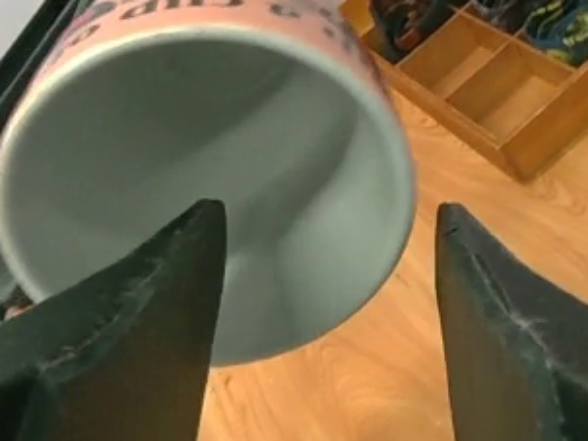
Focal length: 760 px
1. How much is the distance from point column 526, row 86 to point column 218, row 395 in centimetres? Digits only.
37
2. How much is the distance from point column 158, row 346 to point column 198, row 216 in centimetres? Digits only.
4
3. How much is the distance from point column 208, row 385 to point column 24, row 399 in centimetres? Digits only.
62
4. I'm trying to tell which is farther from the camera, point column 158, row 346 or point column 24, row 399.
point column 158, row 346
